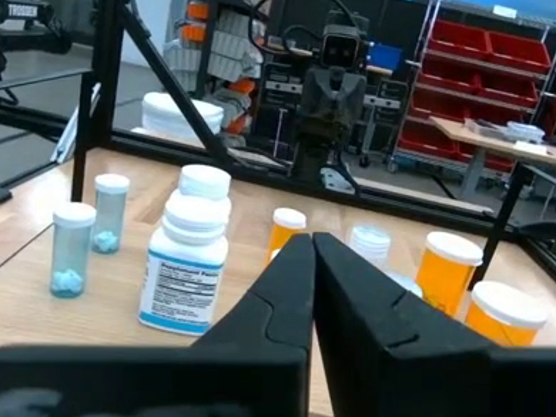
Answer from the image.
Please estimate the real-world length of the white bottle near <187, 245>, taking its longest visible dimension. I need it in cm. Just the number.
8.8

